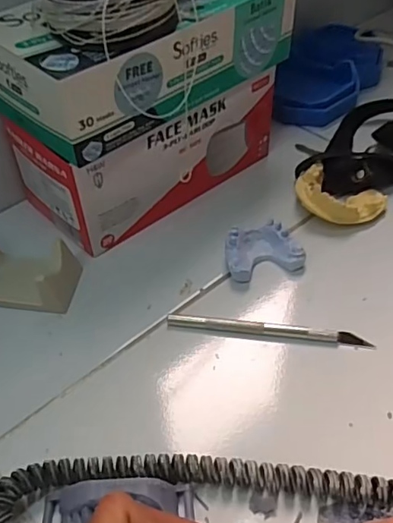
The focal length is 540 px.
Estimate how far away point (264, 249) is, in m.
0.398
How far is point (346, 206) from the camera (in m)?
0.425
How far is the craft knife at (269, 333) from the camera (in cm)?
36.3
